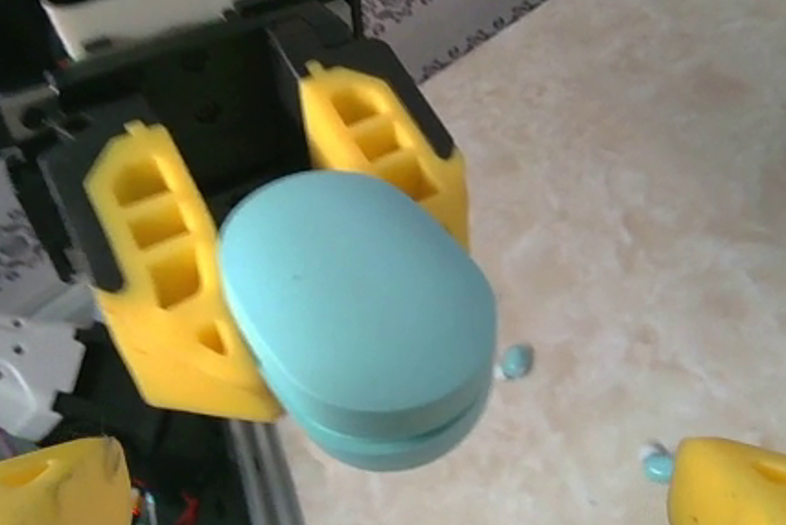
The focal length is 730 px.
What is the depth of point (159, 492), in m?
0.53
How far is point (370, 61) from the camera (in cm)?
17.5
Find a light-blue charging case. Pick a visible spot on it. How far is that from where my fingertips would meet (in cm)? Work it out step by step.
Where the fingertips would meet: at (401, 475), depth ~ 9.3 cm
Light-blue charging case: at (361, 304), depth ~ 12.1 cm
Ahead = object depth - fingertip depth = 12.1 - 9.3 = 2.8 cm
Right of the fingertips ~ -0.6 cm
Down from the fingertips ~ -1.8 cm
Total distance = sqrt(ahead**2 + right**2 + down**2) = sqrt(2.8**2 + (-0.6)**2 + (-1.8)**2) = 3.4 cm
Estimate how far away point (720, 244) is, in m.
0.49
